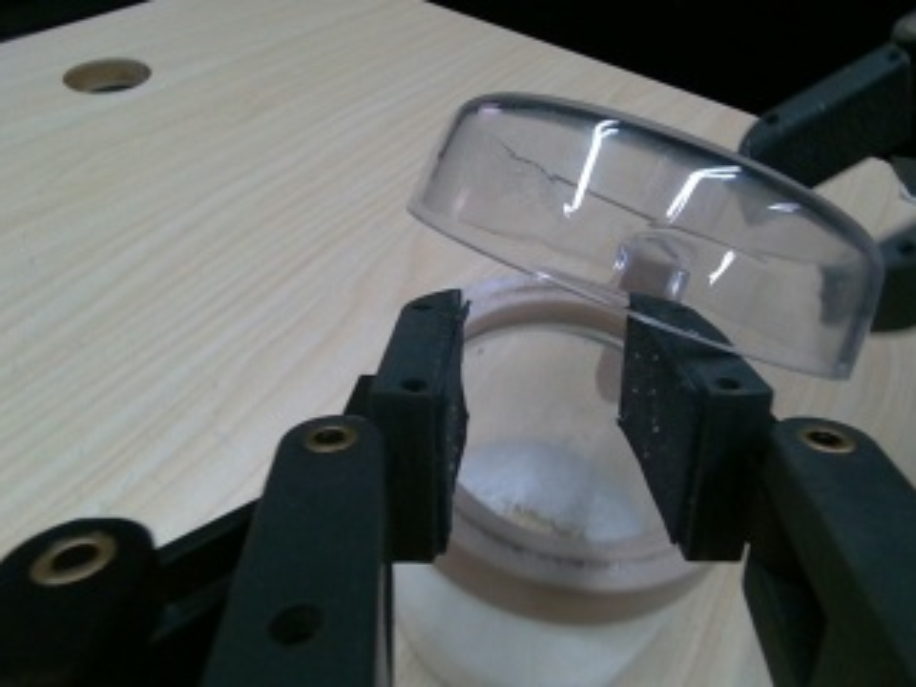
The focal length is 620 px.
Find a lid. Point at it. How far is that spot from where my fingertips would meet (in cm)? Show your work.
Where the fingertips would meet: at (560, 379), depth ~ 11.2 cm
Lid: at (602, 201), depth ~ 8.7 cm
Forward = object depth - fingertip depth = 8.7 - 11.2 = -2.5 cm
Right of the fingertips ~ 0.4 cm
Down from the fingertips ~ -2.6 cm
Straight-line distance = sqrt(forward**2 + right**2 + down**2) = sqrt((-2.5)**2 + 0.4**2 + (-2.6)**2) = 3.6 cm
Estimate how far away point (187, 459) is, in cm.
21.2
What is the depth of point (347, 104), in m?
0.39
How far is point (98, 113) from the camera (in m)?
0.36
